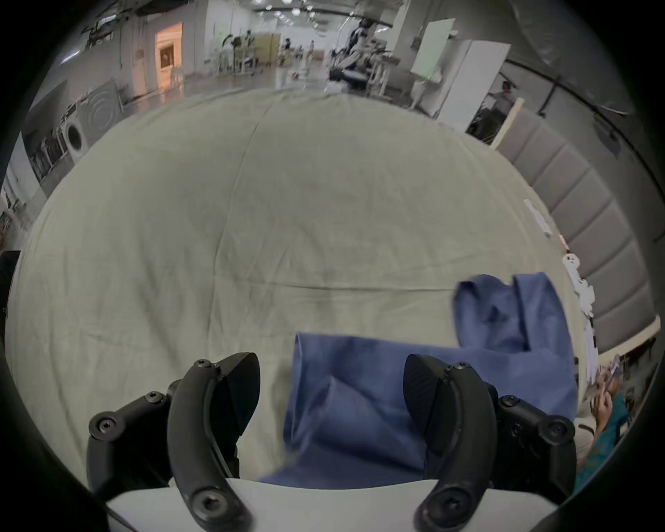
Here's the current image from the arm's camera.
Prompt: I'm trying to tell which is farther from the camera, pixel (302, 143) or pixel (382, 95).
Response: pixel (382, 95)

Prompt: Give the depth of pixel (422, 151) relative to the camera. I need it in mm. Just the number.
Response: 288

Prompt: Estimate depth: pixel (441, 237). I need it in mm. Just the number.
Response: 184

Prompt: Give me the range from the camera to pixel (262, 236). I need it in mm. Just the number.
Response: 145

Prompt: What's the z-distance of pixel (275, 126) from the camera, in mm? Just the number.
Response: 240

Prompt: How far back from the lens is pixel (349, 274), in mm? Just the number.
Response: 142

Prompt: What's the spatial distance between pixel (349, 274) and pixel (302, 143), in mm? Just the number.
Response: 191

